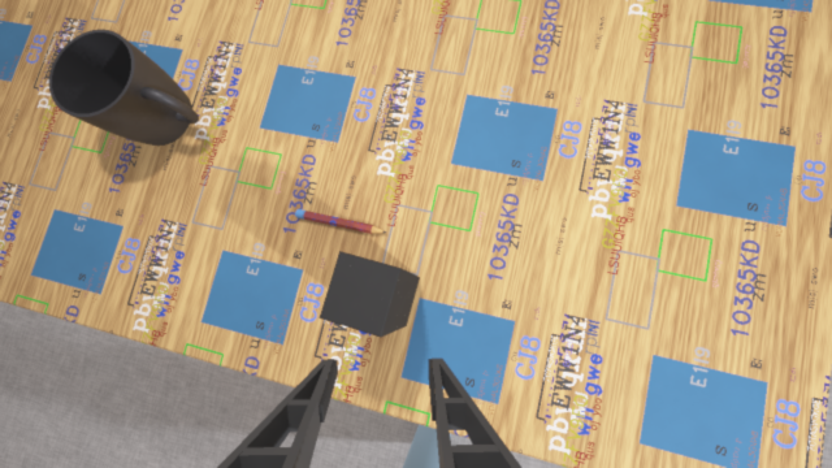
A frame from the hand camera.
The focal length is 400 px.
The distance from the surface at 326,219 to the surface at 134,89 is 19.0 cm.
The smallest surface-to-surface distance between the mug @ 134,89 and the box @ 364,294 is 21.2 cm.
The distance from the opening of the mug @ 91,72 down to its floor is 7.5 cm.
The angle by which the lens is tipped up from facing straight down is 12 deg.
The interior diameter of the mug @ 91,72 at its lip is 7.4 cm.
